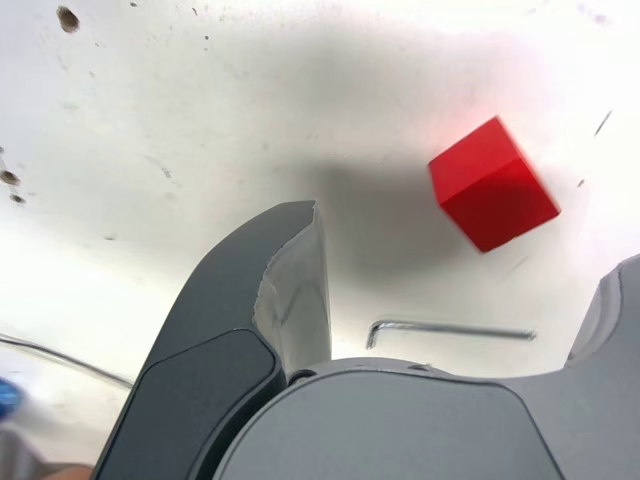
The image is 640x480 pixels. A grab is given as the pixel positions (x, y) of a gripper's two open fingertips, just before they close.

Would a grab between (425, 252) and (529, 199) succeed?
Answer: No

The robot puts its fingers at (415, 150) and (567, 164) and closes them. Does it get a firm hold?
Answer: Yes

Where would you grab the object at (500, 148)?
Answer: [[431, 208], [545, 137]]

